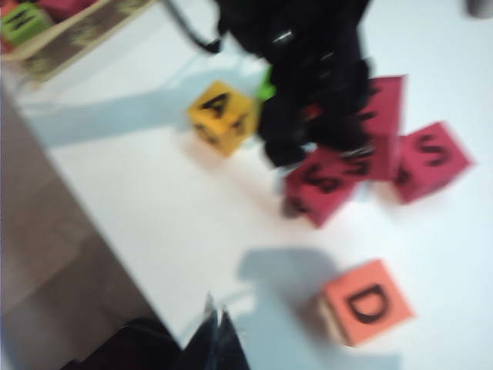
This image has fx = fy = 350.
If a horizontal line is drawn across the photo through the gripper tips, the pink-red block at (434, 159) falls above it.
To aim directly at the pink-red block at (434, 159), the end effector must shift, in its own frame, down.
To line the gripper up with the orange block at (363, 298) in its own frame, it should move 9.4 cm right and 13.6 cm down.
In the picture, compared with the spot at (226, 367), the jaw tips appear higher.
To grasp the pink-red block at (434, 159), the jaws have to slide right.
